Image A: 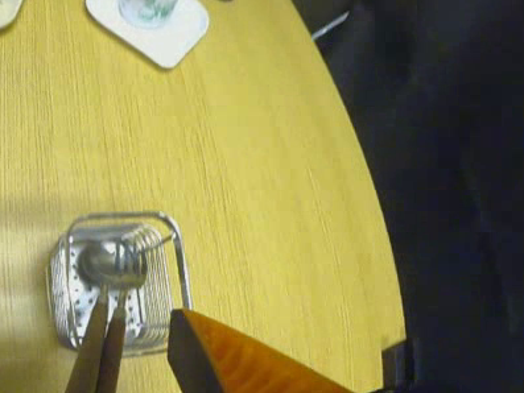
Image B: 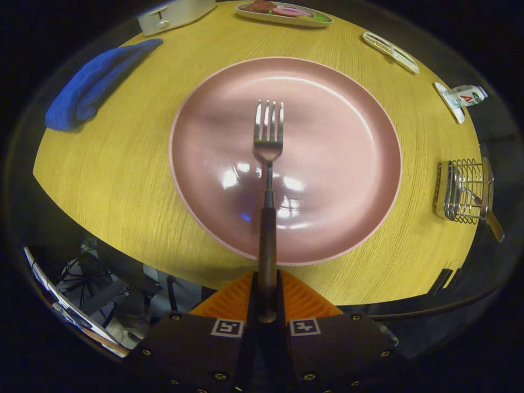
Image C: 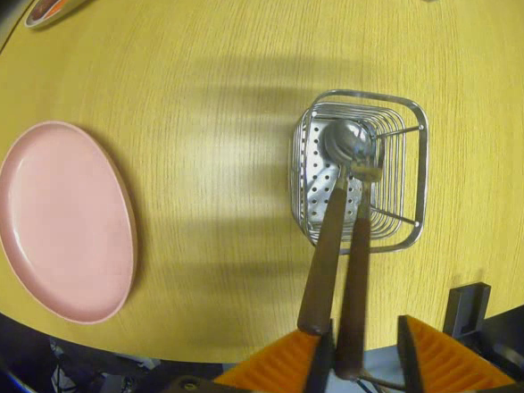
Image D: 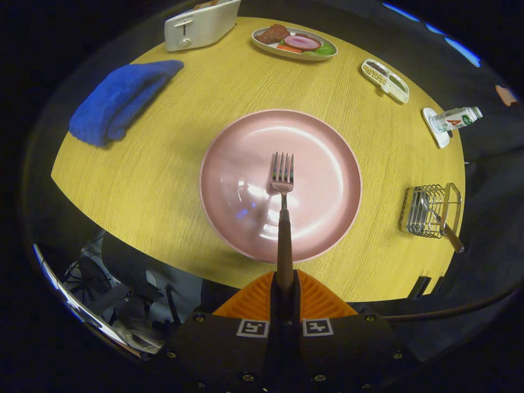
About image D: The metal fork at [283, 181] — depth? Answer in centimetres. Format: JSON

{"estimate_cm": 21.5}

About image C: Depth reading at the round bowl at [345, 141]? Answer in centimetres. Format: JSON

{"estimate_cm": 23.5}

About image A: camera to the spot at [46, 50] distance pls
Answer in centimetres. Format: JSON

{"estimate_cm": 39.0}

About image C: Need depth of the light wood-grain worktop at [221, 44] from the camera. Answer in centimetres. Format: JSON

{"estimate_cm": 25.6}

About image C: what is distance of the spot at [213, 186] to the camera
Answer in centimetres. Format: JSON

{"estimate_cm": 26.0}

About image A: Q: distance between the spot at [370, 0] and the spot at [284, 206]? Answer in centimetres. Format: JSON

{"estimate_cm": 52.5}

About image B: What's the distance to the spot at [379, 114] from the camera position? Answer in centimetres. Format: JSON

{"estimate_cm": 14.0}

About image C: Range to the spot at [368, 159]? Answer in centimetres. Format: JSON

{"estimate_cm": 24.2}

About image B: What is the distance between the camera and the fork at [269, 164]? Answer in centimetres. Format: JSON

{"estimate_cm": 14.1}

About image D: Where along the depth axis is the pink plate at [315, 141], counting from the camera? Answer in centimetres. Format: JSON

{"estimate_cm": 23.7}

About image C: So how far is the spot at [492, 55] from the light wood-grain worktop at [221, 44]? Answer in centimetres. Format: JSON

{"estimate_cm": 34.7}

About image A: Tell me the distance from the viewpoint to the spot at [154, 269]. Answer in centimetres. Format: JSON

{"estimate_cm": 35.6}

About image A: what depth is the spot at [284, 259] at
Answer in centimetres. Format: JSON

{"estimate_cm": 45.2}

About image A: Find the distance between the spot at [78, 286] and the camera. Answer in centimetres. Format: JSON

{"estimate_cm": 29.1}

